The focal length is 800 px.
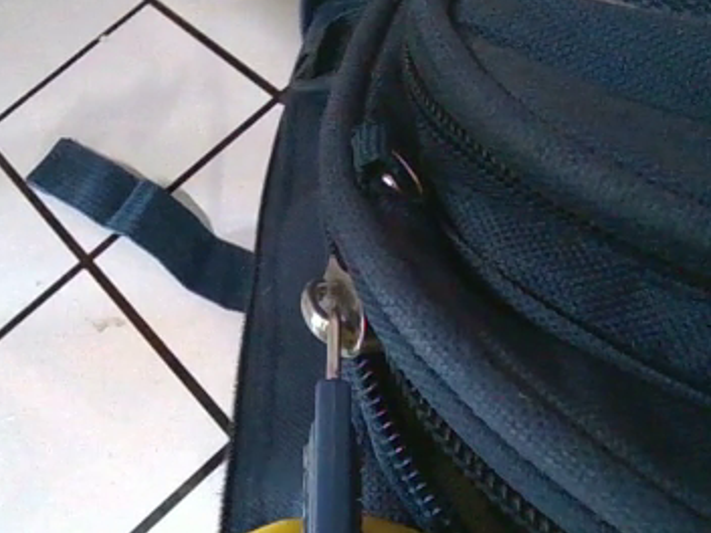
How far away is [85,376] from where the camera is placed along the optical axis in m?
0.273

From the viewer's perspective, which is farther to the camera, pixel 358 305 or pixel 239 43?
pixel 239 43

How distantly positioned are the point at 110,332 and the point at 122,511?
0.215ft

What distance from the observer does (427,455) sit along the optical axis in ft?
0.312

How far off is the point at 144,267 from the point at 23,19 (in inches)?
6.87

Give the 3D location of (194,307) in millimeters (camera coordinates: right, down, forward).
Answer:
(-57, 15, 278)

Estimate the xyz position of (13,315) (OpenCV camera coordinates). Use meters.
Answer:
(-0.129, 0.019, 0.293)

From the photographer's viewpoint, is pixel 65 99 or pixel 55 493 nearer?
pixel 55 493

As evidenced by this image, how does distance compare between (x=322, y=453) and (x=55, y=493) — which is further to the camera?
(x=55, y=493)

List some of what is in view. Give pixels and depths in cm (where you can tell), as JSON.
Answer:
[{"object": "bag", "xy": [675, 87]}, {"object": "loose strap", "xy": [150, 217], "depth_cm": 29.5}]

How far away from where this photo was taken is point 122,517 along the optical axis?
245mm

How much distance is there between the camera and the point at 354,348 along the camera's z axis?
91mm

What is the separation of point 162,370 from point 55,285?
62mm

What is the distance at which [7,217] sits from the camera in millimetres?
319

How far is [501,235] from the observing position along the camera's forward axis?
104mm

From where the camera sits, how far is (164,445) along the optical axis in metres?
0.254

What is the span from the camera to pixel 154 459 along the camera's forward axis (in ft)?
0.827

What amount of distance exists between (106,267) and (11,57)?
0.467ft
